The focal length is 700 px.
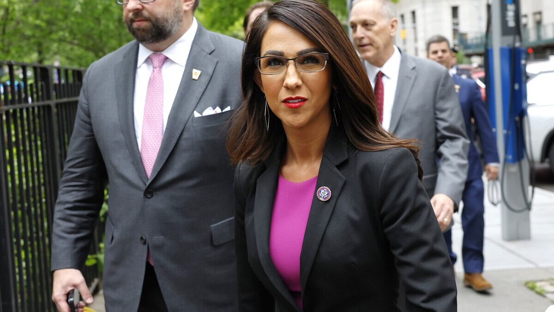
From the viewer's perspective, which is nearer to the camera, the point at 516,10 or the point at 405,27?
the point at 516,10

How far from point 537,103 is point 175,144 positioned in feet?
37.6

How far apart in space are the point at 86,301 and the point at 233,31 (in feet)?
51.1

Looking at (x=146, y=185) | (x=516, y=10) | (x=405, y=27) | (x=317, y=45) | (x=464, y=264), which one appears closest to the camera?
(x=317, y=45)

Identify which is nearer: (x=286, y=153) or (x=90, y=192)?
(x=286, y=153)

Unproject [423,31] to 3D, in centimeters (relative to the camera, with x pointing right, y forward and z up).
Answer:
(1515, 7262, 1287)

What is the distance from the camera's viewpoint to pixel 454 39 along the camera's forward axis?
79500 millimetres

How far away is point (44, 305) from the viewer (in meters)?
4.87

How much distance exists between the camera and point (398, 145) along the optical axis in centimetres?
213

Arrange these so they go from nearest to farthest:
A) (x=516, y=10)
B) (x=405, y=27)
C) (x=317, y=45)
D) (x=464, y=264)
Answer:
1. (x=317, y=45)
2. (x=464, y=264)
3. (x=516, y=10)
4. (x=405, y=27)

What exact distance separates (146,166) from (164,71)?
46cm

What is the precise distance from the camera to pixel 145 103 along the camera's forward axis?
3145 mm

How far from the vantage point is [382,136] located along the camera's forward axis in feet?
7.36

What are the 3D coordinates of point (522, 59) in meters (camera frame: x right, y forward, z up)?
(2.77, 7.92, 1.09)

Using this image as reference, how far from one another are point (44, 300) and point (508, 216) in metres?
5.62

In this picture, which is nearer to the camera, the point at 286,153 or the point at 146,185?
the point at 286,153

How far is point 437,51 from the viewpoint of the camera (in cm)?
824

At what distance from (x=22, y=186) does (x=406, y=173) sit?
3.01 m

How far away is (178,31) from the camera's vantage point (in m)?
3.26

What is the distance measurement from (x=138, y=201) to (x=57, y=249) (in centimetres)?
47

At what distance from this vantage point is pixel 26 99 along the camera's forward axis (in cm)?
453

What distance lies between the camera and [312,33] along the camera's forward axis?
216 centimetres

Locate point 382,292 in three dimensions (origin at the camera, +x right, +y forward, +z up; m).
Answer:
(0.32, 2.12, -0.41)
